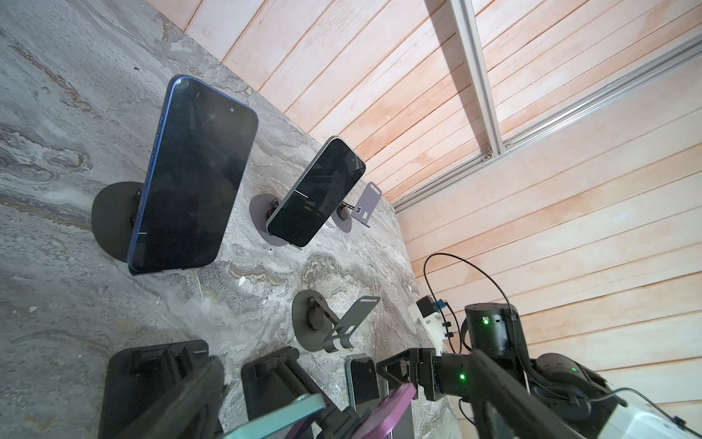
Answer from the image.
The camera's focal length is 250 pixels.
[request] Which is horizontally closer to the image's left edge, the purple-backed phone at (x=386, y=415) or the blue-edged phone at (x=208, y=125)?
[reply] the blue-edged phone
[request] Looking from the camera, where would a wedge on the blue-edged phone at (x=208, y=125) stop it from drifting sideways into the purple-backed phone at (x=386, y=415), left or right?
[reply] right
